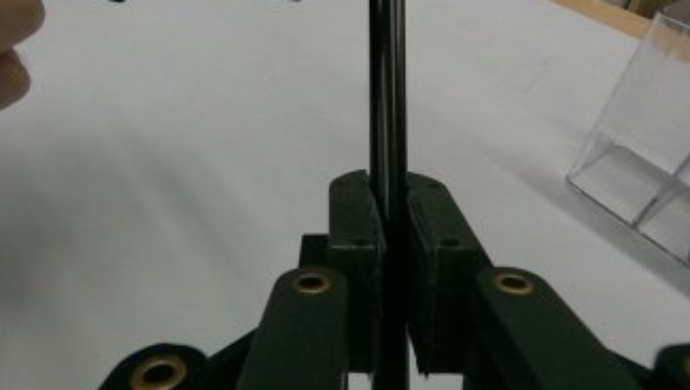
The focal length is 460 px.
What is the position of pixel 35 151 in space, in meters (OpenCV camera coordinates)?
(-0.174, -0.024, 0.256)

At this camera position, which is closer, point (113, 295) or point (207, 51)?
point (113, 295)

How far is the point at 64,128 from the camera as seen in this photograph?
27.0 cm

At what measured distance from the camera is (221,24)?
36.2 cm

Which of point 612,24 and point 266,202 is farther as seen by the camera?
point 612,24

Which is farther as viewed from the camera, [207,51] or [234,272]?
[207,51]

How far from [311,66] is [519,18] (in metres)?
0.20

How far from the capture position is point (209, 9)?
378 millimetres

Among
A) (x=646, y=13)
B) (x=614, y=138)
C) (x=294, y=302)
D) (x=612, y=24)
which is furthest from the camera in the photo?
(x=646, y=13)

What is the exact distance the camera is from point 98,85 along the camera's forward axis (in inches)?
11.79

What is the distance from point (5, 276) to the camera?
0.20m

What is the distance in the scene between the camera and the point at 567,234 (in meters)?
0.23

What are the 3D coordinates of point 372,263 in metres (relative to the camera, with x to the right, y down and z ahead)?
(0.004, 0.011, 0.073)

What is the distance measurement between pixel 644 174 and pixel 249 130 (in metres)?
0.21

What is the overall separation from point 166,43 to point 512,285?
0.34m

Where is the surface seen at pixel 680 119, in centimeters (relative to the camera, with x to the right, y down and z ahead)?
(14.3, -3.2, 19.5)

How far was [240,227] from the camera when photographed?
0.750 feet

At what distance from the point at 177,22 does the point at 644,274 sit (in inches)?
14.03

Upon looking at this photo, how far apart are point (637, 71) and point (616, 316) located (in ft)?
0.36

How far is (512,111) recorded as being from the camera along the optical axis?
303 millimetres

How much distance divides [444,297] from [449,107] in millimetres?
245

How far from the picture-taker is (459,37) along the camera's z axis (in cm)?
36.5

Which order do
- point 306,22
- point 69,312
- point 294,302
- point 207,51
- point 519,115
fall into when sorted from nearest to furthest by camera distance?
point 294,302, point 69,312, point 519,115, point 207,51, point 306,22
